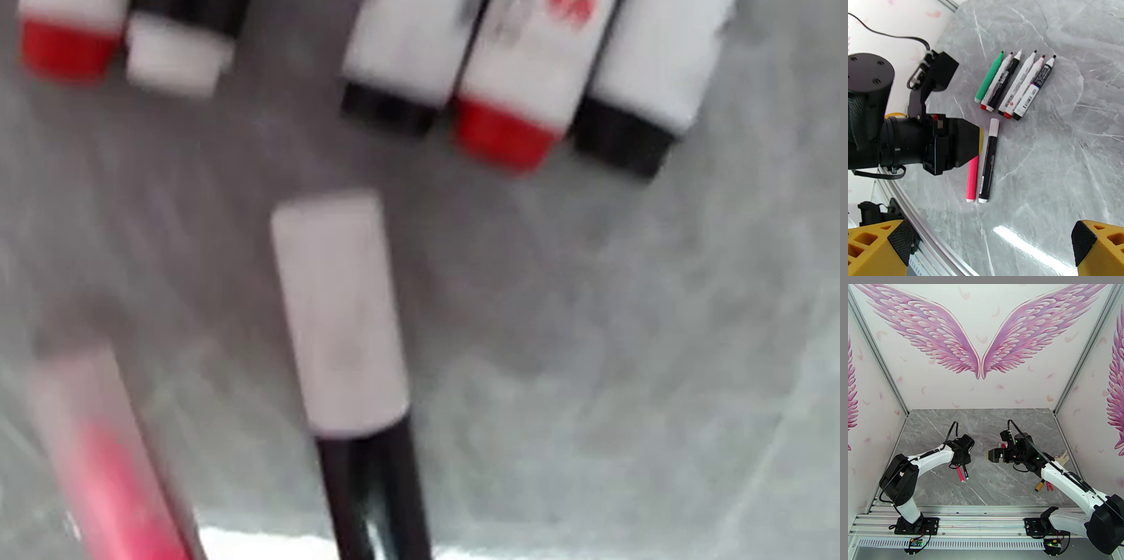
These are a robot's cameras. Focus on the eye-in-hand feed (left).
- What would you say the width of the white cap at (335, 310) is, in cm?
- 1.6 cm
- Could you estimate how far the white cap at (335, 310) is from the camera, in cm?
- 12.2 cm
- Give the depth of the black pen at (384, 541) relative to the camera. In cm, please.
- 12.4 cm
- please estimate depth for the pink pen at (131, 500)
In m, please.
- 0.123 m
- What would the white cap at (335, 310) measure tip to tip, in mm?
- 34 mm
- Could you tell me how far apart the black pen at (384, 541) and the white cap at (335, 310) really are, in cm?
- 3.5 cm
